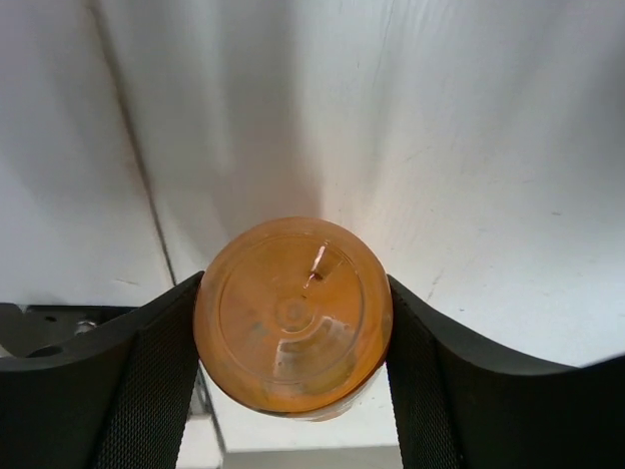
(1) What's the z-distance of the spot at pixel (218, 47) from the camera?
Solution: 134 mm.
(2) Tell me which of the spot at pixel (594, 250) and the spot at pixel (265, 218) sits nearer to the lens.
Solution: The spot at pixel (265, 218).
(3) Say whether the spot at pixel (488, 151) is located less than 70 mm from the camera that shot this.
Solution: No.
